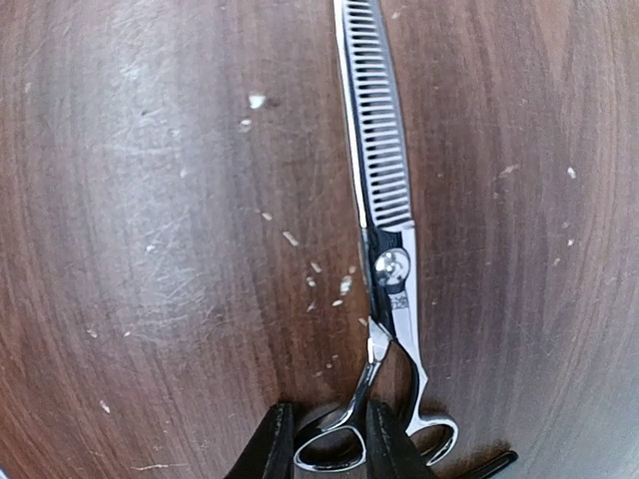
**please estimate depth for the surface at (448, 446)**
~0.103 m

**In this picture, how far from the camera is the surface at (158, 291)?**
~0.080 m

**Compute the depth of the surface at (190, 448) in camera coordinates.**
~0.095 m

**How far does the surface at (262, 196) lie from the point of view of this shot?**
~0.077 m

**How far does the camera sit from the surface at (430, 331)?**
~0.089 m

